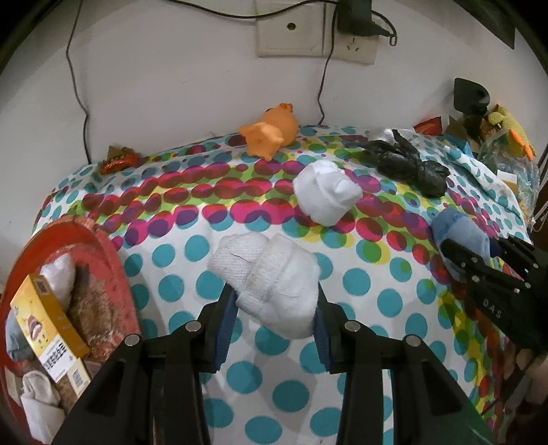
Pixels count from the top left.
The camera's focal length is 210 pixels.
(1) Looking at this photo, what's the depth of pixel x=185, y=66?
Solution: Approximately 18.5 cm
(2) Looking at this photo, what's the depth of pixel x=212, y=100?
Solution: Approximately 23.4 cm
(3) Looking at this photo, what's the depth of pixel x=327, y=150?
Solution: Approximately 25.7 cm
(4) Looking at this photo, what's the depth of pixel x=278, y=91?
Solution: Approximately 24.1 cm
